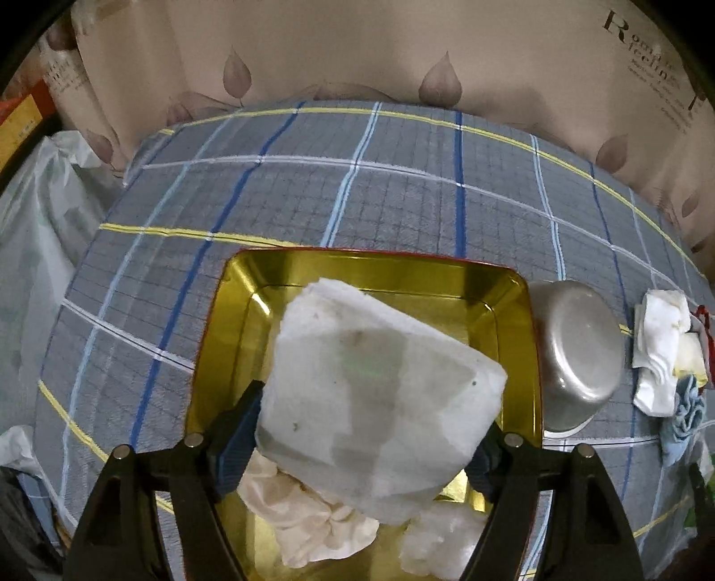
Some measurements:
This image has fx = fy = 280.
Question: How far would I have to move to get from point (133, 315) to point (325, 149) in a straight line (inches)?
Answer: 9.7 in

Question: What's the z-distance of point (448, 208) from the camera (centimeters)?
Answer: 21.7 cm

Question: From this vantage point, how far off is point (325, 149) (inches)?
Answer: 9.9 in

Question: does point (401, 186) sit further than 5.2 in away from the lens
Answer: yes

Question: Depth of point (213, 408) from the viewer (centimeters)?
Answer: 13.2 cm

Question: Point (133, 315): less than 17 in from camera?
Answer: yes

